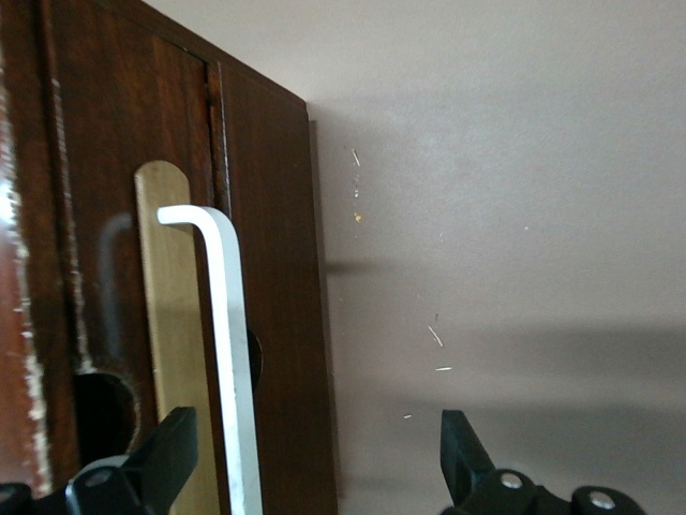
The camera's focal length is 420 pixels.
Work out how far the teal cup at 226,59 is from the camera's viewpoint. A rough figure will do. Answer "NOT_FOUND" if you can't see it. NOT_FOUND
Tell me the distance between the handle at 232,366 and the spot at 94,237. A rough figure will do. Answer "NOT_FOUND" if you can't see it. 7 cm
